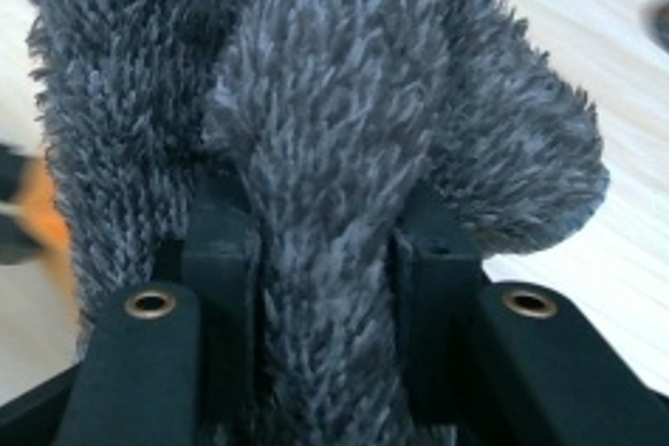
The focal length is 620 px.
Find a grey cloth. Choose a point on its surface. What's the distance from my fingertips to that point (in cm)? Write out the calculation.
Where the fingertips would meet: pixel (301, 202), depth ≈ 11.2 cm
Grey cloth: pixel (292, 40), depth ≈ 7.5 cm
Ahead = object depth − fingertip depth = 7.5 − 11.2 = -3.7 cm
Right of the fingertips ≈ -0.4 cm
Down from the fingertips ≈ -2.2 cm
Total distance = √(ahead² + right² + down²) = √((-3.7)² + (-0.4)² + (-2.2)²) = 4.3 cm
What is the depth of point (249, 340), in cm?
7.6
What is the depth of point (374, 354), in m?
0.075
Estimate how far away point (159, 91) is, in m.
0.085
